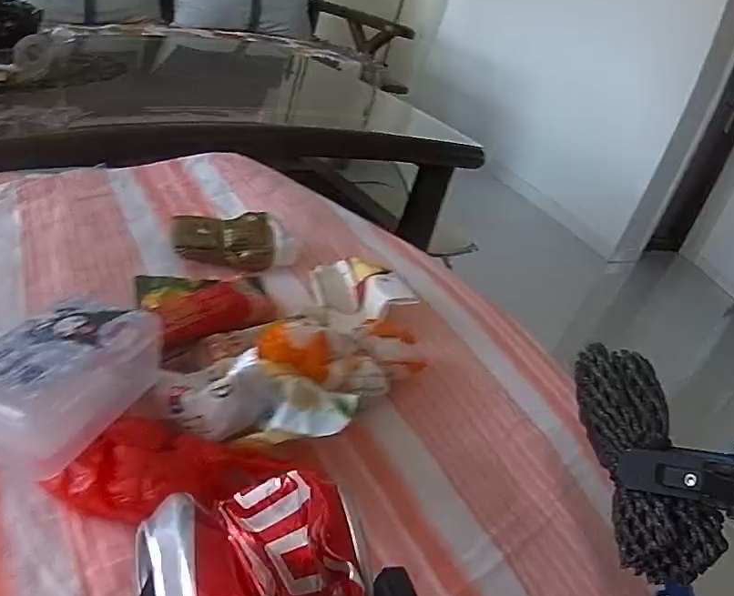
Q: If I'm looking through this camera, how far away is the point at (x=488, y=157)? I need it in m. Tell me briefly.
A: The depth of the point at (x=488, y=157) is 2.773 m.
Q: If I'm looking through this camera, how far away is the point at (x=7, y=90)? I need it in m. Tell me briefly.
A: The depth of the point at (x=7, y=90) is 0.584 m.
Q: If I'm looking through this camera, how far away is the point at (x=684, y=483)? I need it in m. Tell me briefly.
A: The depth of the point at (x=684, y=483) is 0.195 m.
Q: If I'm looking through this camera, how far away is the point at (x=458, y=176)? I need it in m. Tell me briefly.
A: The depth of the point at (x=458, y=176) is 2.543 m.
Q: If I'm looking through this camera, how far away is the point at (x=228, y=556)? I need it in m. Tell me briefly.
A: The depth of the point at (x=228, y=556) is 0.088 m.
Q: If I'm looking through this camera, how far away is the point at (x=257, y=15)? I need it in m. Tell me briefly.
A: The depth of the point at (x=257, y=15) is 1.904 m.
